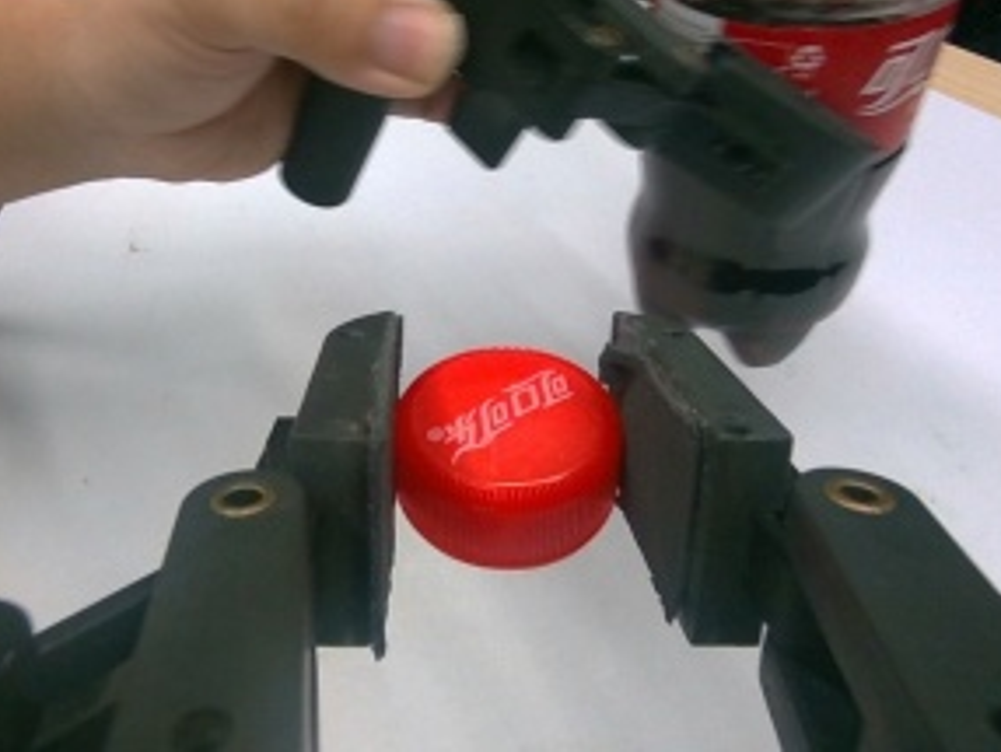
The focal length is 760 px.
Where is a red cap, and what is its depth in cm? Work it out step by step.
Position in the image: (505, 414)
Edges: (509, 351), (509, 568)
Apparent size = 568 - 351 = 217 px
True size ~ 2.8 cm
Distance from the camera = focal length * true size / apparent size = 760 * 2.8 / 217 = 9.8 cm
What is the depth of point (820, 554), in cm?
6.5
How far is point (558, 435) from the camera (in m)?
0.09
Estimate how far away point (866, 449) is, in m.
0.25
